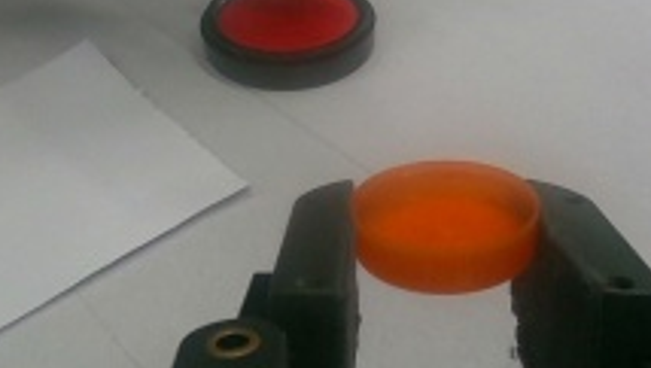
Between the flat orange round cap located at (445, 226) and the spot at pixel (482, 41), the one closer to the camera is the flat orange round cap located at (445, 226).
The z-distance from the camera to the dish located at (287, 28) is 25.9 cm.
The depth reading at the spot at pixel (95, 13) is 29.6 cm.
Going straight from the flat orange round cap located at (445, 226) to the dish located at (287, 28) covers 17.4 cm.
